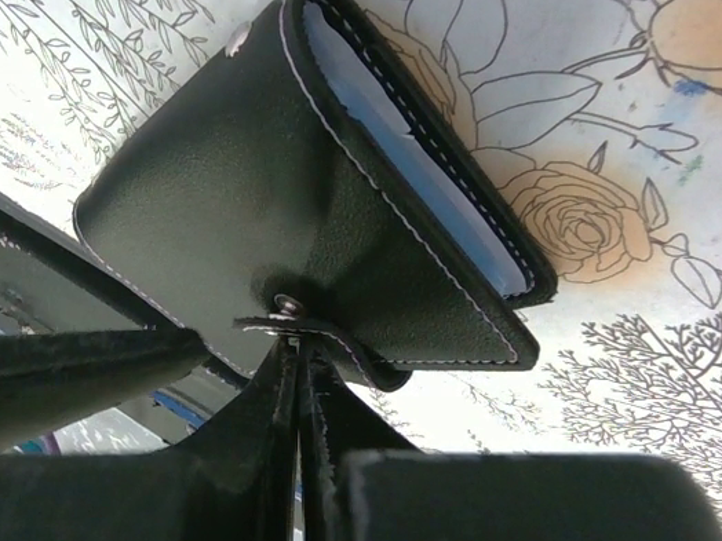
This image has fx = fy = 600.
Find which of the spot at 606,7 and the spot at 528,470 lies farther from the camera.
spot at 606,7

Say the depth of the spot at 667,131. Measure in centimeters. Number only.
8.9

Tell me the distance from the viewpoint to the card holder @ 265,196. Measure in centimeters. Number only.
11.4

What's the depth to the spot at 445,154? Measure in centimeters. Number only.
10.3

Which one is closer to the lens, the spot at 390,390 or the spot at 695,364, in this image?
spot at 695,364

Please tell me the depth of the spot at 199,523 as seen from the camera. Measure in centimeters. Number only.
3.4

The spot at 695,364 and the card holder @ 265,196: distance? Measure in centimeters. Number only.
8.8

